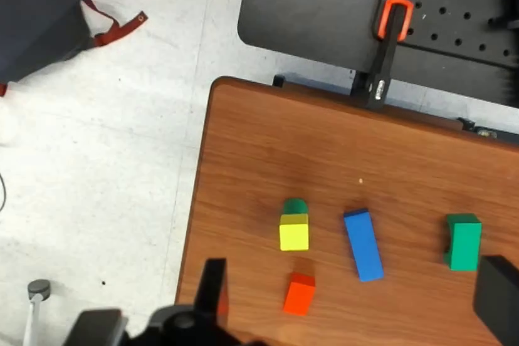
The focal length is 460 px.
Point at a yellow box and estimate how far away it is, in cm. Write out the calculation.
Pixel: (294, 222)
Edges: (294, 214), (294, 250)
Size in the image = 250 - 214 = 36 px
Physical size ≈ 3.7 cm
Distance from the camera = focal length · physical size / size in the image = 460 · 3.7 / 36 = 47.3 cm
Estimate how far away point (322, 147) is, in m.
0.526
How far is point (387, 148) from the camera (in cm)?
52.1
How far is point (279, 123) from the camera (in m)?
0.519
